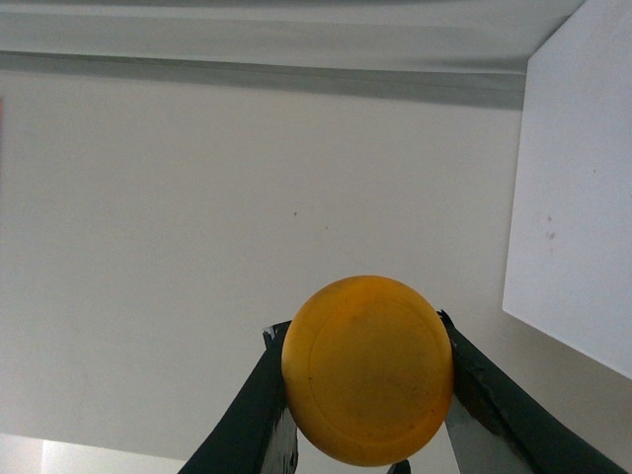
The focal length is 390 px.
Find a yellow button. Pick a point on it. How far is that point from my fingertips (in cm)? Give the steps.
Where the fingertips would meet: pixel (347, 330), depth: about 10.0 cm
Yellow button: pixel (367, 359), depth: about 7.9 cm
Ahead = object depth - fingertip depth = 7.9 - 10.0 = -2.1 cm
Right of the fingertips: about 0.2 cm
Down from the fingertips: about 0.1 cm
Total distance = sqrt(ahead^2 + right^2 + down^2) = sqrt((-2.1)^2 + 0.2^2 + 0.1^2) = 2.1 cm
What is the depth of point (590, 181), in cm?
50.1
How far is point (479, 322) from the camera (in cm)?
76.0
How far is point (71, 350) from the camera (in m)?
0.85
